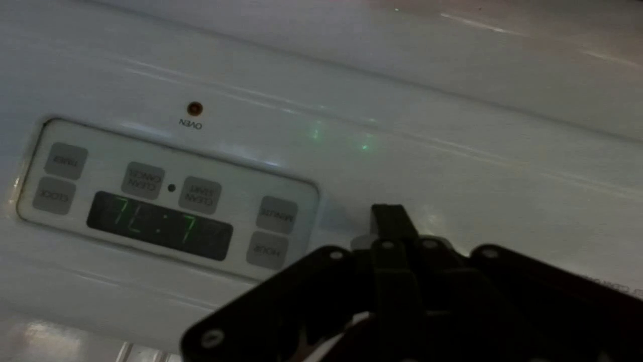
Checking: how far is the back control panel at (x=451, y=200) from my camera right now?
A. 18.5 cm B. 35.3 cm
A. 18.5 cm
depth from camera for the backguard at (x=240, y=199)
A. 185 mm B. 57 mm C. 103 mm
A. 185 mm
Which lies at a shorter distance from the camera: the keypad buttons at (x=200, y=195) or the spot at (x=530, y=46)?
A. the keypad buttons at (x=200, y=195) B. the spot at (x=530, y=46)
A. the keypad buttons at (x=200, y=195)
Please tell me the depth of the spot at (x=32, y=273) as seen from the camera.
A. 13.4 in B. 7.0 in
B. 7.0 in
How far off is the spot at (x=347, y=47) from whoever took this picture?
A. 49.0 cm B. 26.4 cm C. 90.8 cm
B. 26.4 cm
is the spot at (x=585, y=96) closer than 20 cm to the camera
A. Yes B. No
B. No
